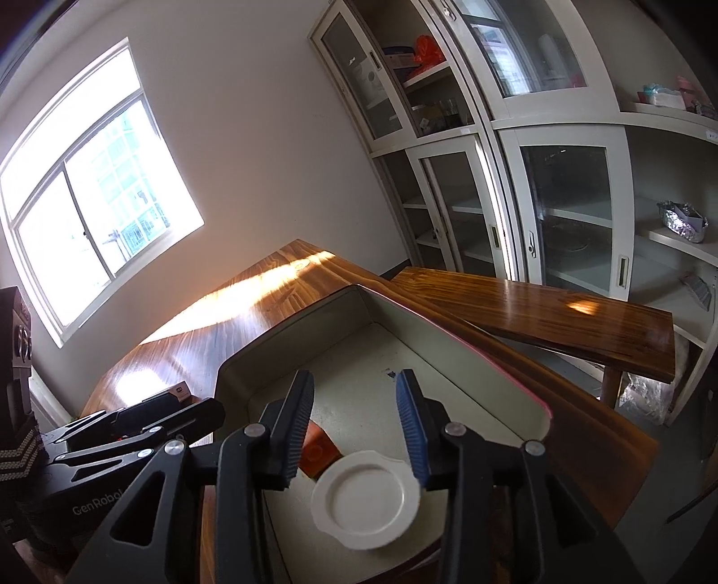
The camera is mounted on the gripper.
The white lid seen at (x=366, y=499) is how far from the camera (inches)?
5.1 inches
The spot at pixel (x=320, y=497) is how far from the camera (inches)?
5.3 inches
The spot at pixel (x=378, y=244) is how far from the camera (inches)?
62.6 inches
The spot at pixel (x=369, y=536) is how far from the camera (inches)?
4.3 inches
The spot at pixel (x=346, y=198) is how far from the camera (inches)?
56.1 inches
